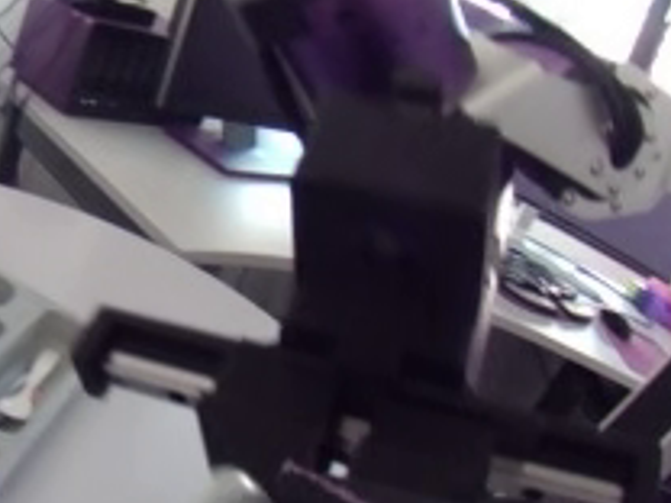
- how far behind point [198, 359], depth-wise, is point [79, 156] (feet)? Just the number.
= 3.2
- Which of point [359, 253] and point [537, 304] is at the greater distance from the camera?
= point [537, 304]
- depth from camera for point [108, 114]
(in feet) Just the number.
= 4.5
- Is point [211, 104] more than 2 feet from where the picture was taken? (Y/N)
= Y
- From point [79, 156], how far is point [108, 114] (feet)? Just the number.
= 0.8
- Now find how far point [198, 359] is from point [359, 253]. (in feet) Just the number.
= 0.2
- what is distance of point [524, 249] to the camera
(in feet) Just the number.
= 6.1
